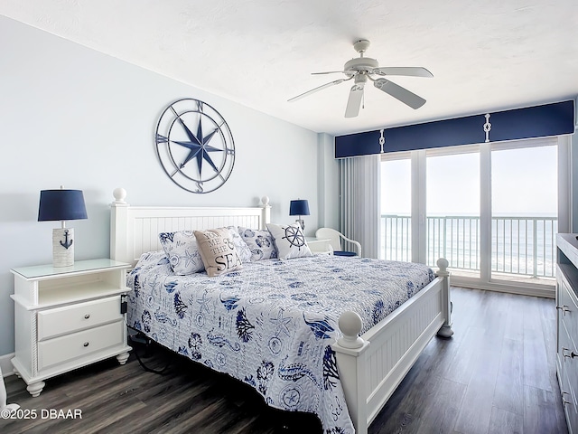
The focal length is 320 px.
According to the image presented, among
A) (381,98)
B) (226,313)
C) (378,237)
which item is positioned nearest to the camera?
(226,313)

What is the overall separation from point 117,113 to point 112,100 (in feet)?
0.35

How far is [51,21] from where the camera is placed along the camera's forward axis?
227cm

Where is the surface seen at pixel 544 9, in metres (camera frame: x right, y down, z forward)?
(1.67, -1.36, 2.12)

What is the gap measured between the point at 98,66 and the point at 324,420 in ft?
9.98

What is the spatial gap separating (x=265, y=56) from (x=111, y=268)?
2.10 metres

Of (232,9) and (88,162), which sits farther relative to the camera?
(88,162)

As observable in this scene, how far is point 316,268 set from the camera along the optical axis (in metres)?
2.83

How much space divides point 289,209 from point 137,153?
89.1 inches

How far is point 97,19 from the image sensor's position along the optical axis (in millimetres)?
2238

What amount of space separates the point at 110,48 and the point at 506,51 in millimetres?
3250

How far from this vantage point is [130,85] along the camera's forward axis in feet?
9.55

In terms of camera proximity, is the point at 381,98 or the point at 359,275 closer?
the point at 359,275

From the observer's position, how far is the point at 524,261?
4688 mm

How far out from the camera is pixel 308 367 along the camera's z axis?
4.85 ft

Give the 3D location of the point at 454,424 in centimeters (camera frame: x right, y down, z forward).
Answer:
(89, 111, 173)

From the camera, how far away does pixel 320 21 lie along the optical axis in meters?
2.26

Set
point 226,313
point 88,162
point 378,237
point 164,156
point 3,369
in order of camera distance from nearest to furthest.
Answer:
point 226,313 < point 3,369 < point 88,162 < point 164,156 < point 378,237

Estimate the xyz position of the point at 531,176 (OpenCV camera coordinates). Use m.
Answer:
(3.22, -0.53, 4.31)

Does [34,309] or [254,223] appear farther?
[254,223]

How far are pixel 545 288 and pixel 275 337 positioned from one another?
4.24 m

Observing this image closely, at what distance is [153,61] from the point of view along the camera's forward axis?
113 inches

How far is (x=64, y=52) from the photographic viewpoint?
8.23 feet
